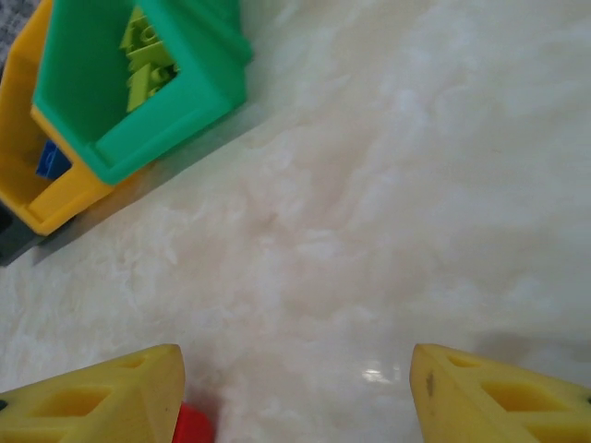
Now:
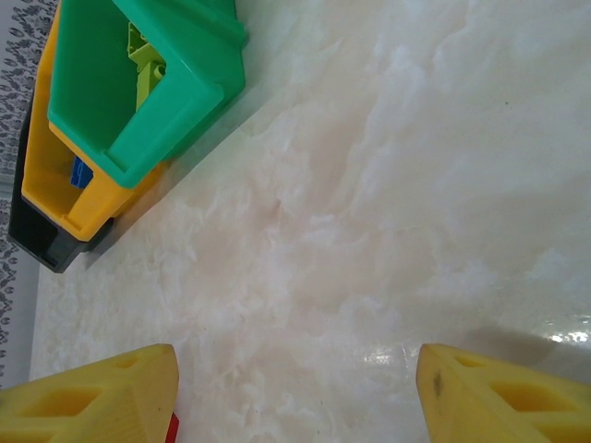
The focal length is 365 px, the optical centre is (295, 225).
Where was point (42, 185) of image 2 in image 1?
[4, 170]
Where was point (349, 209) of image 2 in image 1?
[348, 226]
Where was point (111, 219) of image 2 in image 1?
[77, 214]
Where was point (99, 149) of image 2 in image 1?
[84, 142]
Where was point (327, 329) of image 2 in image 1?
[318, 336]
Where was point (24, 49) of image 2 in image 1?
out of view
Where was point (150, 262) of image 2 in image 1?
[119, 262]
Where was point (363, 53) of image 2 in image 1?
[370, 89]
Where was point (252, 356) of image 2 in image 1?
[235, 361]
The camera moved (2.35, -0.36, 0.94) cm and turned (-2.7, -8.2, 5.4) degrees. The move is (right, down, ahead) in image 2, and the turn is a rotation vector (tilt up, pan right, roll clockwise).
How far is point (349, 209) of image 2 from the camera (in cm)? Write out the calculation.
Match in image 1: (348, 226)
Lens distortion: small
With the camera's turn undone = (348, 226) rotated by (2.7, 8.2, -5.4) degrees = (402, 201)
Parallax in x = 402 - 349 = 53 px
Pixels from centre = 402 - 295 = 107 px
Depth = (focal length × move right - pixels from centre × move ahead) / parallax = (365 × 2.35 - 107 × 0.94) / 53 = (857.75 - 100.58) / 53 = 757.17 / 53 = 14.3 cm
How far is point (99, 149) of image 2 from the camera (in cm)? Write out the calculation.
Match in image 1: (84, 142)
Lens distortion: small
With the camera's turn undone = (84, 142) rotated by (2.7, 8.2, -5.4) degrees = (140, 147)
Parallax in x = 140 - 99 = 41 px
Pixels from centre = 140 - 295 = -155 px
Depth = (focal length × move right - pixels from centre × move ahead) / parallax = (365 × 2.35 - (-155) × 0.94) / 41 = (857.75 - (-145.7)) / 41 = 1003.45 / 41 = 24.5 cm
